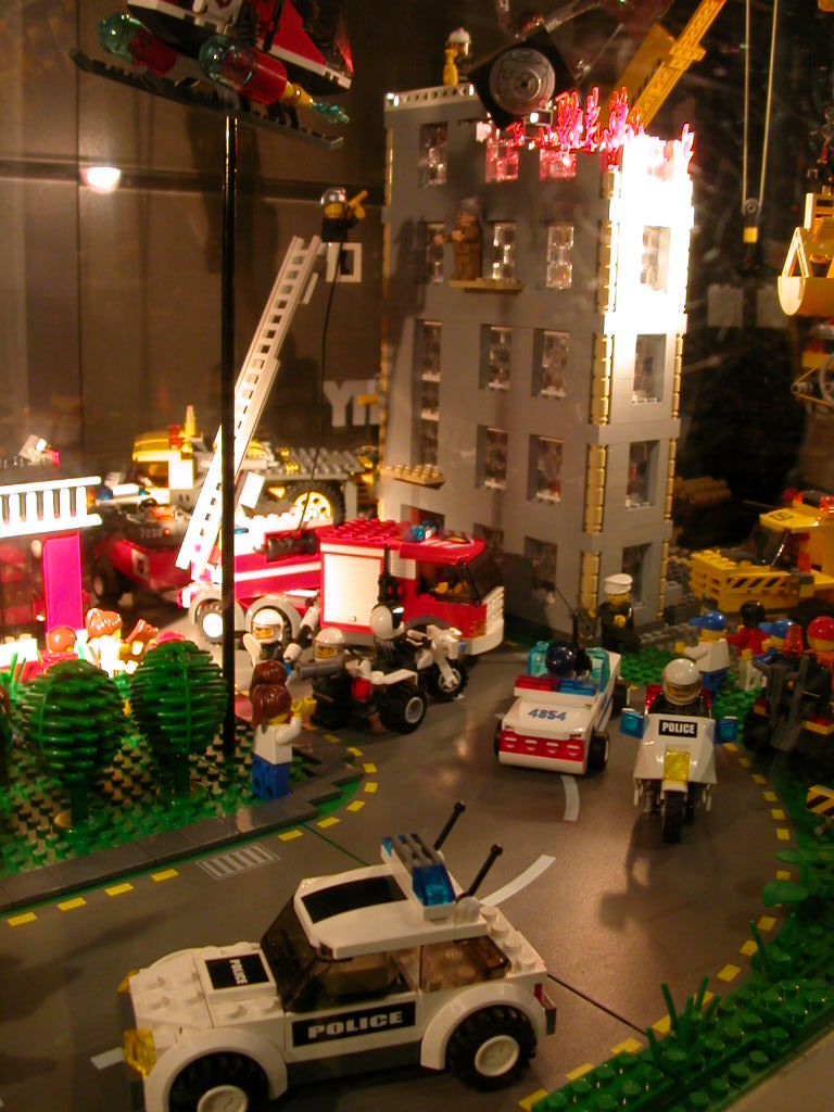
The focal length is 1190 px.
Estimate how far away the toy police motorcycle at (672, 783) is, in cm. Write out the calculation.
Endpoints: (673, 711), (673, 844)
Real size ≈ 4.8 cm
Size in pixels = 844 − 711 = 133 px
Distance = focal length × real size / size in pixels = 1190 × 4.8 / 133 = 42.9 cm
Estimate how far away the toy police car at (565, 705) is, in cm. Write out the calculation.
Endpoints: (566, 644), (543, 771)
Real size ≈ 5.5 cm
Size in pixels = √((566 − 543)² + (771 − 644)²) = 129 px
Distance = focal length × real size / size in pixels = 1190 × 5.5 / 129 = 50.7 cm
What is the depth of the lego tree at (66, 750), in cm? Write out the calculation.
Endpoints: (19, 693), (88, 811)
Real size ≈ 4.6 cm
Size in pixels = √((88 − 19)² + (811 − 693)²) = 137 px
Distance = focal length × real size / size in pixels = 1190 × 4.6 / 137 = 40.0 cm
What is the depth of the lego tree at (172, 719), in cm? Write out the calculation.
Endpoints: (177, 640), (177, 797)
Real size ≈ 5.6 cm
Size in pixels = 797 − 640 = 157 px
Distance = focal length × real size / size in pixels = 1190 × 5.6 / 157 = 42.4 cm
